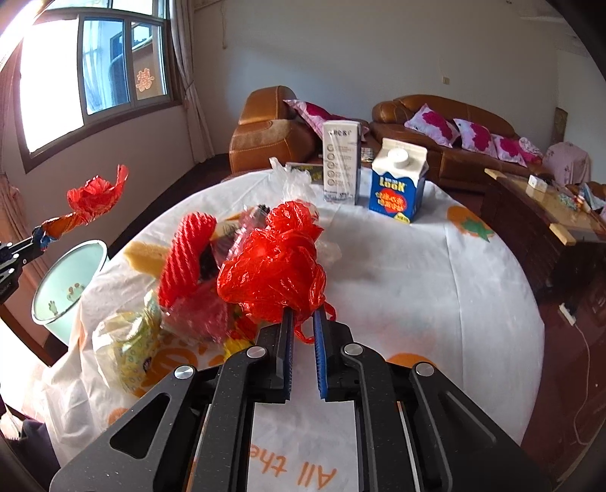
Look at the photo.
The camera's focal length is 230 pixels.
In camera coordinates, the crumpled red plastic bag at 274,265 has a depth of 12 cm.
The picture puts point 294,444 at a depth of 11 cm.
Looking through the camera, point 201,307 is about 16 cm away.
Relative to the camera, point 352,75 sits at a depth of 201 cm.
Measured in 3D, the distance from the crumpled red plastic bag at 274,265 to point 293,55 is 276 cm.
